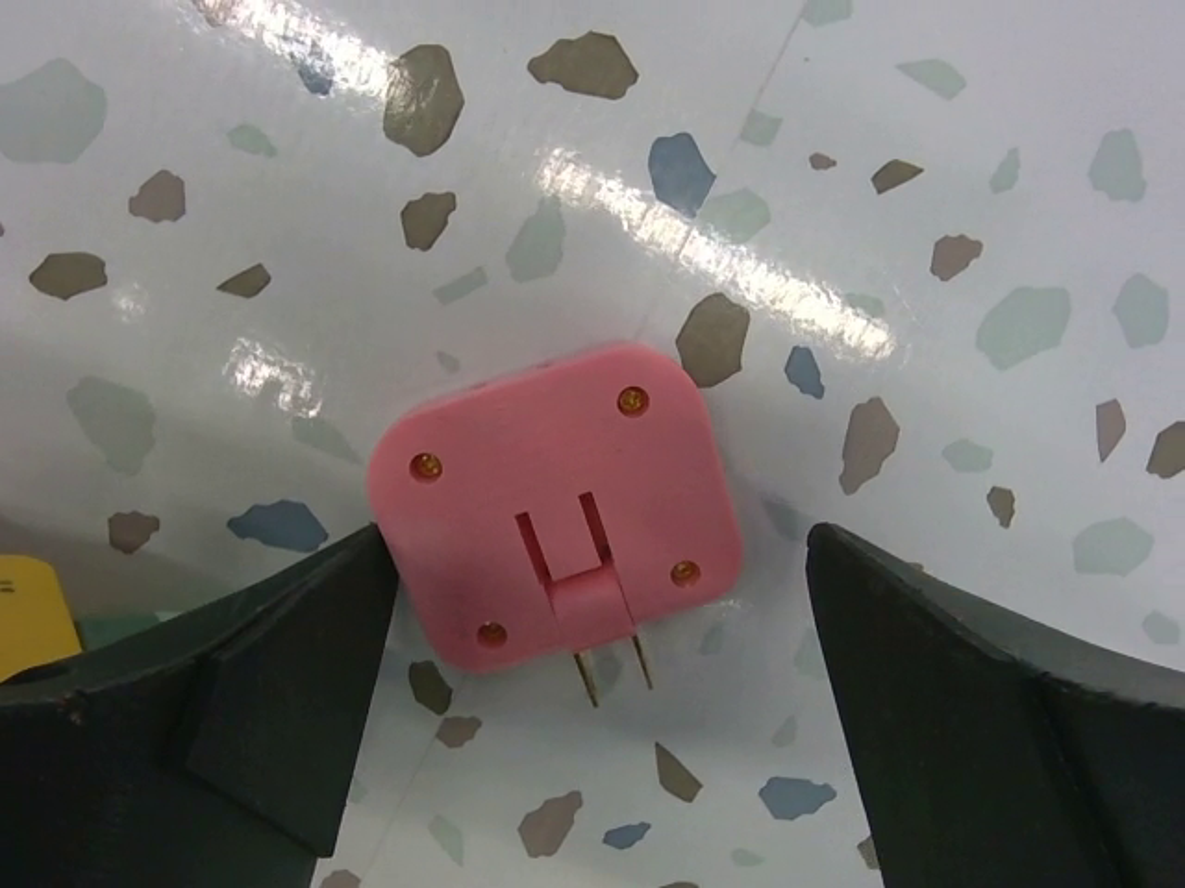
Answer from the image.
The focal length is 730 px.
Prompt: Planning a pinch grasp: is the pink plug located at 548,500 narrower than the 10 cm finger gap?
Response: Yes.

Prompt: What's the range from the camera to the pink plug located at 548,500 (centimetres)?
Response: 13.6 cm.

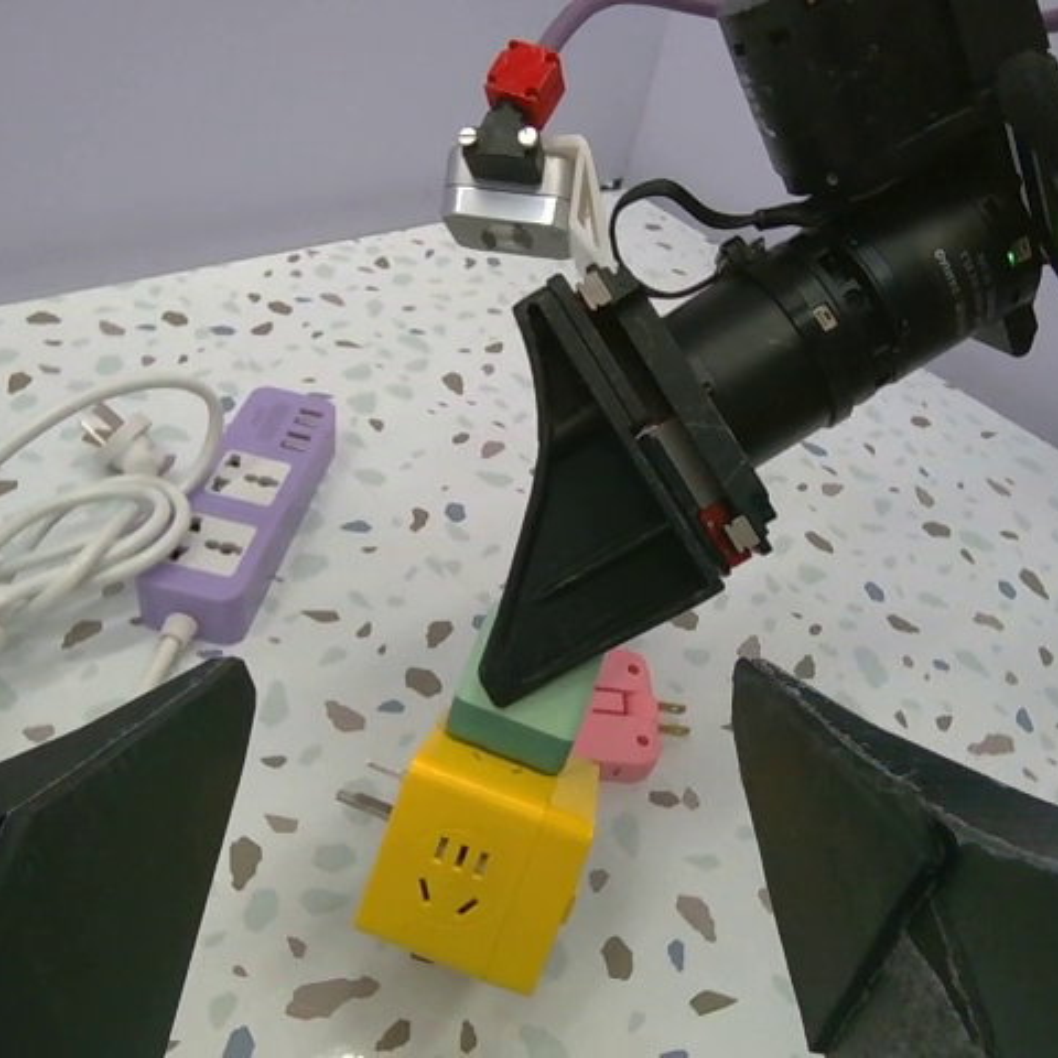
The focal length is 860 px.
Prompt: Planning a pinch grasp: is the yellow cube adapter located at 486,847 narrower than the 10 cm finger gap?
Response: Yes.

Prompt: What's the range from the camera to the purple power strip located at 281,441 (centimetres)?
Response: 45.2 cm.

